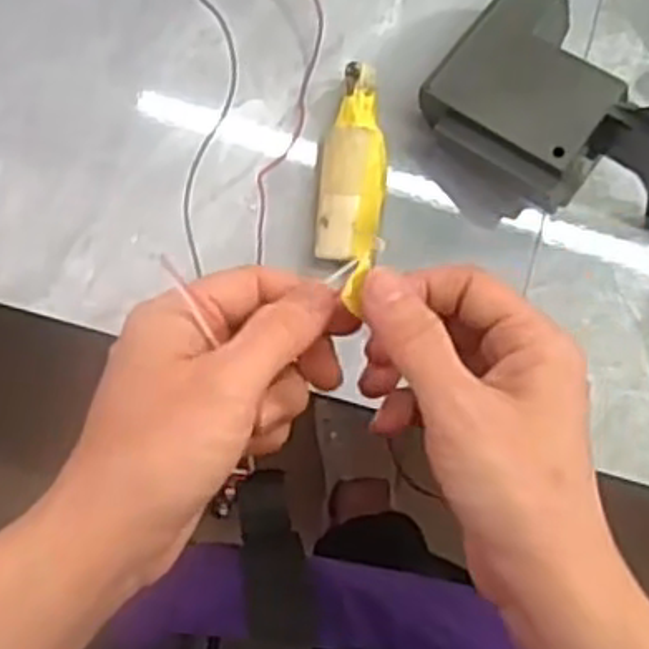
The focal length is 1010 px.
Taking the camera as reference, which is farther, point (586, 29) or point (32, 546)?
point (586, 29)

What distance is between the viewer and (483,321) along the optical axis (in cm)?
33.6

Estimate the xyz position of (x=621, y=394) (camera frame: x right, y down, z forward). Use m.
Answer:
(0.140, 0.032, 0.483)

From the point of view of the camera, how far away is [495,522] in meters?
0.301

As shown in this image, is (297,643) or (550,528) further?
(297,643)

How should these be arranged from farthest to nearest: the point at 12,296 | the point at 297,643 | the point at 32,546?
1. the point at 12,296
2. the point at 297,643
3. the point at 32,546

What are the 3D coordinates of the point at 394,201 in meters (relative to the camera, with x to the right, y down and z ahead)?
(0.032, -0.057, 0.458)

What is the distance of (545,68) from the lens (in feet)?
1.388

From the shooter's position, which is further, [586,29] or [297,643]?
[586,29]

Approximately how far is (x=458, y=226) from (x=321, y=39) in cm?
10.8

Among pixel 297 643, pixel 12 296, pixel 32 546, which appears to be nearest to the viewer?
pixel 32 546

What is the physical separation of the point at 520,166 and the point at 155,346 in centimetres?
18.8

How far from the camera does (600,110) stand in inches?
16.20

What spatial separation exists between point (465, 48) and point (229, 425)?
21.7cm

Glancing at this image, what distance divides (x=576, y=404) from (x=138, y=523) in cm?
13.9

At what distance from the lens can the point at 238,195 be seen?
0.456 m

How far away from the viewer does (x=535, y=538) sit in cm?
29.8

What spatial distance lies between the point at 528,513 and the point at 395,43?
0.827ft

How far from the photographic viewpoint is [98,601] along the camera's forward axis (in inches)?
11.83

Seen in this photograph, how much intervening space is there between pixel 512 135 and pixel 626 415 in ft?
0.502

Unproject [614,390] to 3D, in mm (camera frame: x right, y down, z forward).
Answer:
(137, 30, 484)

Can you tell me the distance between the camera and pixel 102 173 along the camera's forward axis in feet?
1.465

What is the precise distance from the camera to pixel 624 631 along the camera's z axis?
30.1 cm
